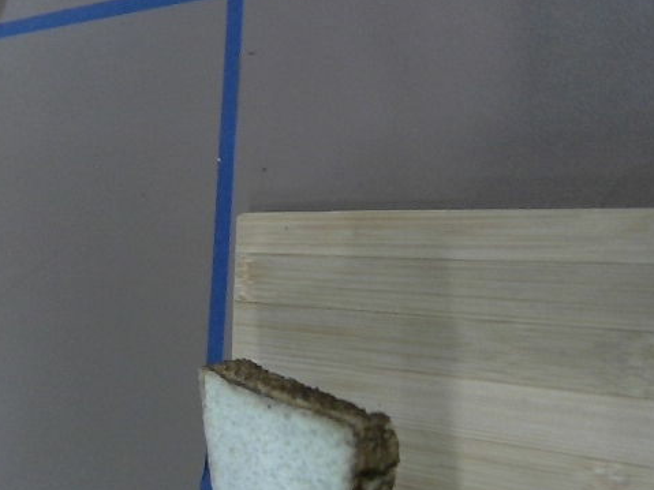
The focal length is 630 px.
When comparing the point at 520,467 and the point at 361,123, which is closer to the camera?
the point at 520,467

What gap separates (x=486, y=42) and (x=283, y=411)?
0.605ft

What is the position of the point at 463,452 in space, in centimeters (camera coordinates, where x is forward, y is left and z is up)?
(25.5, -5.3, -8.1)

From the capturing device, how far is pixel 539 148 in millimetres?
259

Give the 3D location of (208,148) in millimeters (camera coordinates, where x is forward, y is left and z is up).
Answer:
(330, 63, 51)

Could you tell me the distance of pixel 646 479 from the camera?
0.744 feet

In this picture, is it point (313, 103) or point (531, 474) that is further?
point (313, 103)

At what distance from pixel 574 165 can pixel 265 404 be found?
0.160m

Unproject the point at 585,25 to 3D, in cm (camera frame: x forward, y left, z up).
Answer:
(25.3, -10.2, 8.7)

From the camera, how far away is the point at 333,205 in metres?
0.297

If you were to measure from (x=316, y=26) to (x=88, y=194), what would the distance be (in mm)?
169

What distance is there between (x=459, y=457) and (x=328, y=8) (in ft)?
0.689

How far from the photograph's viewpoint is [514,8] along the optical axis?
10.43 inches

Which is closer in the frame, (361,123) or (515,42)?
(515,42)

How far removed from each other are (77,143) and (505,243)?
10.23 inches

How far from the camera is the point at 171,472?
33.4 cm

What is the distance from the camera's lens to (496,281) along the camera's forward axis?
25.1 centimetres

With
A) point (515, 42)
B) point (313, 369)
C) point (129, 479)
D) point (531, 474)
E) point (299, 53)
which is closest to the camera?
point (531, 474)

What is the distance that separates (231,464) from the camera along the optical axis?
0.567 ft

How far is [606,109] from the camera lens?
9.78 inches

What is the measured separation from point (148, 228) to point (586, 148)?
0.224 metres

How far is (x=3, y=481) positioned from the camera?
0.390 m

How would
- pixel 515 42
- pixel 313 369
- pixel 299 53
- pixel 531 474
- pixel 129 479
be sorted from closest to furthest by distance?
pixel 531 474 < pixel 515 42 < pixel 313 369 < pixel 299 53 < pixel 129 479
